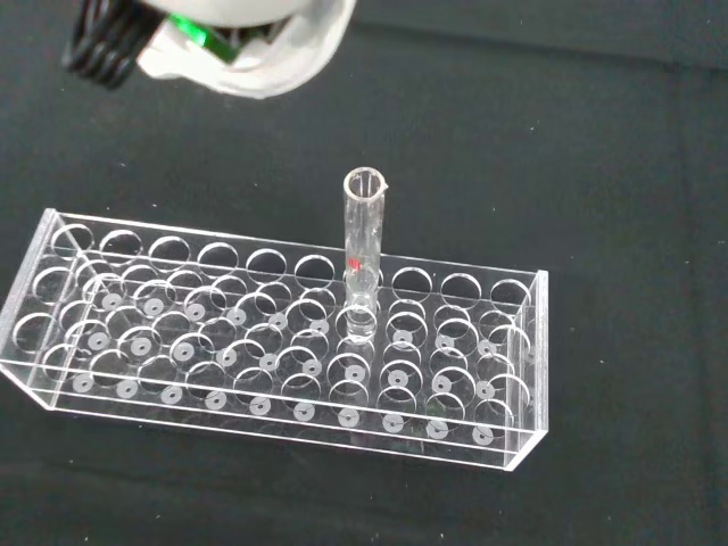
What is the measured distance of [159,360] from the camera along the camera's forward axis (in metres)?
0.385

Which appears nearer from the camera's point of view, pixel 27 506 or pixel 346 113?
pixel 27 506

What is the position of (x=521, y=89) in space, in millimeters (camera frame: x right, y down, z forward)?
(110, -133, 499)

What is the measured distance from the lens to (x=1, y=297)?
40.3 centimetres

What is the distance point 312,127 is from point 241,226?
0.091m

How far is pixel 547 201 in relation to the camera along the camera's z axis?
1.481ft

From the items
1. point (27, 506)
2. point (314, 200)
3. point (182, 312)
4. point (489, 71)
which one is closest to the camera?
point (27, 506)

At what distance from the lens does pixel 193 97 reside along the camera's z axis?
19.00 inches

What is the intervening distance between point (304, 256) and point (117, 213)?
12.1cm

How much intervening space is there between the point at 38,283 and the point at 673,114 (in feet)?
1.386

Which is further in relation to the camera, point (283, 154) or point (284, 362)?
point (283, 154)

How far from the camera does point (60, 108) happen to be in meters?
0.472

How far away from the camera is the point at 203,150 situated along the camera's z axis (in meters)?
0.460

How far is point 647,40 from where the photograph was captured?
52.9 centimetres

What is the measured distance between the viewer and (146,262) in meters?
0.413

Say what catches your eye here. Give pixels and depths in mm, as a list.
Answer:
- tube [364, 243]: 291 mm
- rack [284, 414]: 373 mm

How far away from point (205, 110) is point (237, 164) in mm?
52

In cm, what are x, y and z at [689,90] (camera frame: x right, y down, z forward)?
(23.2, -13.3, 50.5)
